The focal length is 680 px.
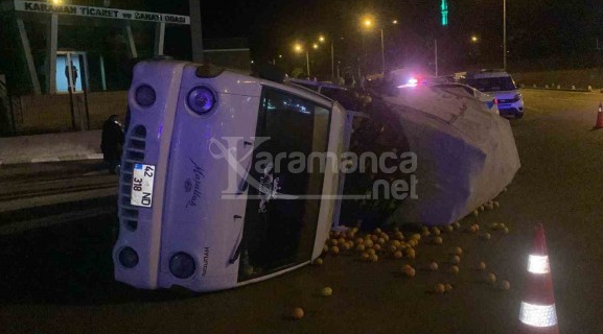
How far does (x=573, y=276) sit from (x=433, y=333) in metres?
2.10

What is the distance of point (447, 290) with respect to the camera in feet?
20.0

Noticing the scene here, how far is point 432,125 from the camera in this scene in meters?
8.27

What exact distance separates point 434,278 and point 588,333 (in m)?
1.78

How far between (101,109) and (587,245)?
19838mm

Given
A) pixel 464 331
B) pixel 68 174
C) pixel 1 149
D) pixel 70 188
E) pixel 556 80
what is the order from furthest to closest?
pixel 556 80
pixel 1 149
pixel 68 174
pixel 70 188
pixel 464 331

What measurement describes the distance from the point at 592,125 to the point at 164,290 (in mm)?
18364

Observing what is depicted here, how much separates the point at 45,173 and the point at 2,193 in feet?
11.1

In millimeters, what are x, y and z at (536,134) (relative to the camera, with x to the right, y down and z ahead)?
(6911, -968, 19867)

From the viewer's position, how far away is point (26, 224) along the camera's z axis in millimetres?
9403

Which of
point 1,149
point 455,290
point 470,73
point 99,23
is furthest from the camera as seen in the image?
point 99,23

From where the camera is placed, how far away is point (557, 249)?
289 inches

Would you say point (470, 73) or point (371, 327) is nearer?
point (371, 327)

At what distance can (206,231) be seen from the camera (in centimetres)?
535

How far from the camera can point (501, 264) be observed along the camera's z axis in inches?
273

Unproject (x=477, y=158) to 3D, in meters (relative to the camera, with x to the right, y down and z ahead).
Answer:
(2.14, -0.11, 8.27)

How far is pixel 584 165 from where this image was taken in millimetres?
13240

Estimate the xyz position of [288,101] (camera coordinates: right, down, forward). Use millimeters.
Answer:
(-106, -554, 5773)

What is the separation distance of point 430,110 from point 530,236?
2.07 metres

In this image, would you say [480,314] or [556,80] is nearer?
[480,314]

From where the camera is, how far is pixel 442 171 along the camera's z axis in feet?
26.8

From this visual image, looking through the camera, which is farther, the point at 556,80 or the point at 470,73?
the point at 556,80

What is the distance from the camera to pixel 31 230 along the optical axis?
9024 mm
